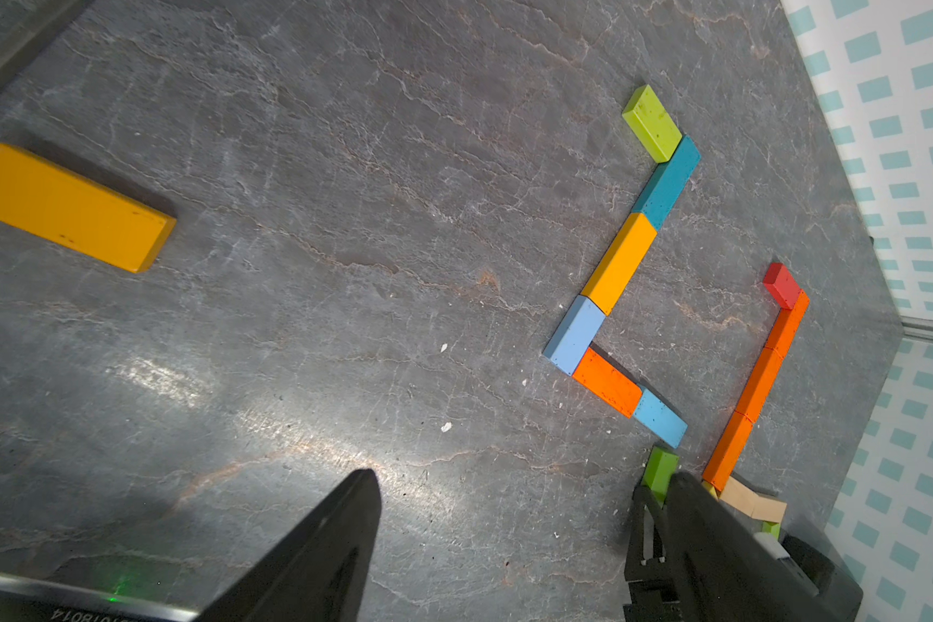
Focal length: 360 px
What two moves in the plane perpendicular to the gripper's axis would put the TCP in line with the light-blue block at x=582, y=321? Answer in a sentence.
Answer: To center the light-blue block at x=582, y=321 on the tool axis, the gripper moves 5.5 centimetres to the right and 8.0 centimetres down.
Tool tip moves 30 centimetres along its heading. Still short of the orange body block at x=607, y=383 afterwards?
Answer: no
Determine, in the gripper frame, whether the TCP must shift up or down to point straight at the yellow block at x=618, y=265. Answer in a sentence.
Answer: In gripper coordinates, pointing straight at the yellow block at x=618, y=265 requires the gripper to move down.
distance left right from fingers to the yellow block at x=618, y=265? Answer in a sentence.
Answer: That's 8.9 centimetres to the right.
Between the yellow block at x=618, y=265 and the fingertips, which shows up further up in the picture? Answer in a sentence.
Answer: The yellow block at x=618, y=265 is further up in the picture.
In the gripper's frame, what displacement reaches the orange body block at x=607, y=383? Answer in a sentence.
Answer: The gripper should go 8.3 centimetres to the right, 14.0 centimetres down and 20.2 centimetres forward.
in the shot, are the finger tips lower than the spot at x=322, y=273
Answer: Yes.
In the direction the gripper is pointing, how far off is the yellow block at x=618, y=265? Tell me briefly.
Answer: The yellow block at x=618, y=265: 23.7 centimetres.
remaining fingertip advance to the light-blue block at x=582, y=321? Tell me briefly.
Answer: 20.6 centimetres more.
